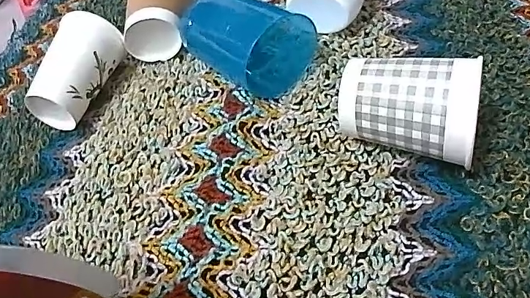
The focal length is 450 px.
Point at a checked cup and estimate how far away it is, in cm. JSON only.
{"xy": [411, 109], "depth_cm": 24.8}
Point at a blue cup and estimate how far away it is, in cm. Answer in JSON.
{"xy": [248, 38], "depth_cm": 29.2}
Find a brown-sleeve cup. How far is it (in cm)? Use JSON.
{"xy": [158, 6], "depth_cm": 34.1}
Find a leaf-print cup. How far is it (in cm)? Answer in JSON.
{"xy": [74, 72], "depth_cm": 31.6}
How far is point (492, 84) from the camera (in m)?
0.32
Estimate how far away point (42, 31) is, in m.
0.45
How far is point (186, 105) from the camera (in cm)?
34.2
